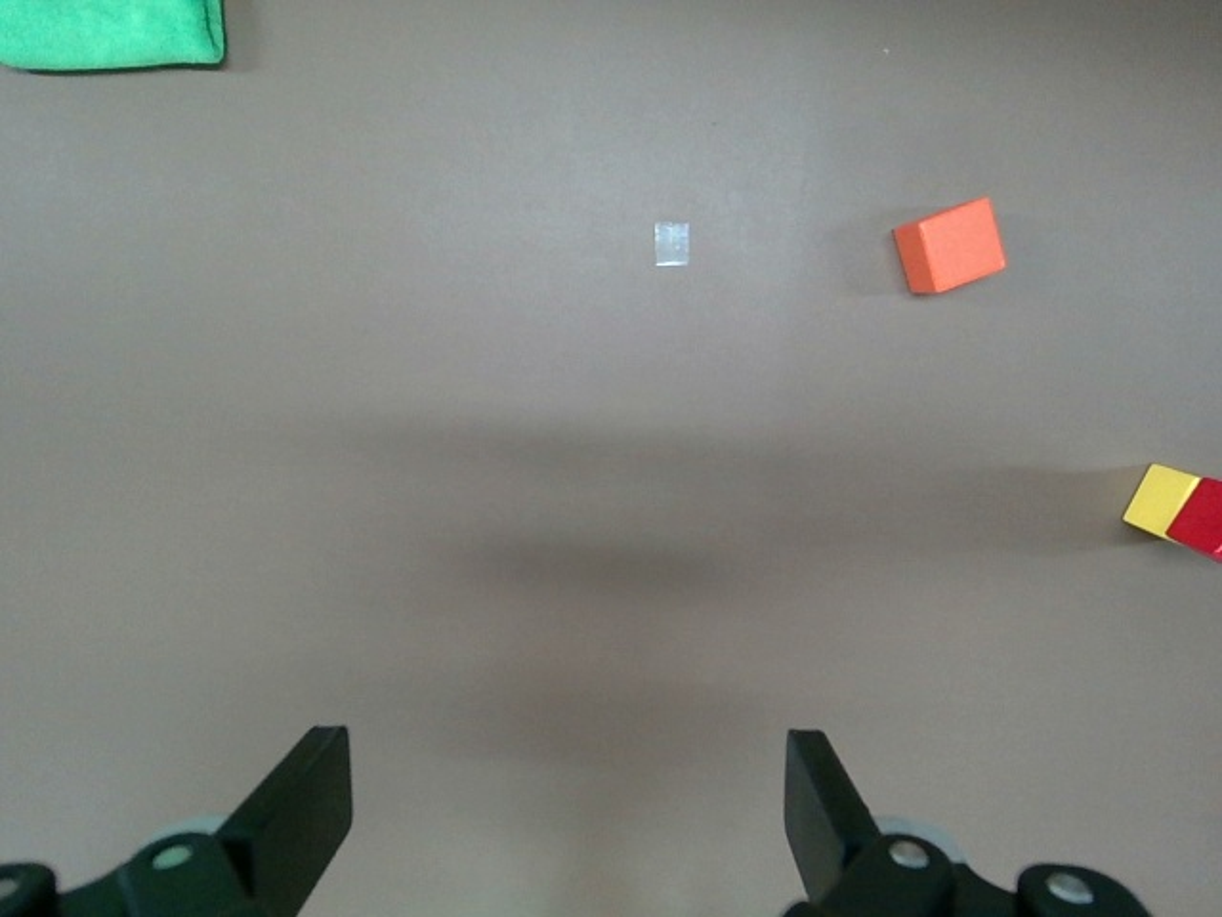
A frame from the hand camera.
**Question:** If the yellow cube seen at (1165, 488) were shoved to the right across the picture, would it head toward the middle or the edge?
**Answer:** the edge

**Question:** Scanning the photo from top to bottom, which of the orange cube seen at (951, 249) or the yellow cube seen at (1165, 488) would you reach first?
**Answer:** the orange cube

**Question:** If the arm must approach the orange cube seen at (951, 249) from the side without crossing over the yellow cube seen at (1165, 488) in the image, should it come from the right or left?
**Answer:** left

